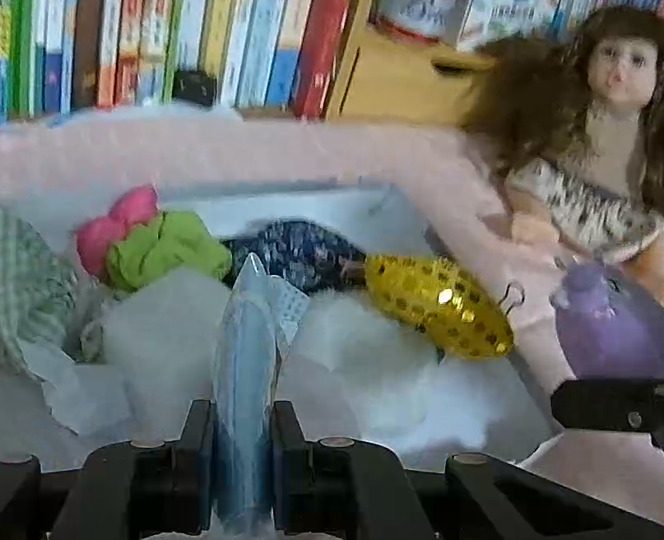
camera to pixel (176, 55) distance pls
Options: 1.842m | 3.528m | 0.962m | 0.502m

0.502m

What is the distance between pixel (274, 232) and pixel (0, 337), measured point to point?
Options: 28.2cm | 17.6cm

17.6cm

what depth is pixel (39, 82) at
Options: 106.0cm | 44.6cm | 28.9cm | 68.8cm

44.6cm

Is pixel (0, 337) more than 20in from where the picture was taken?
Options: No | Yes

No

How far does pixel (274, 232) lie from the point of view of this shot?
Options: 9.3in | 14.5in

14.5in

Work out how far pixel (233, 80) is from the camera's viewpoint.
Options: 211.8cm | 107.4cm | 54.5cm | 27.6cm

54.5cm

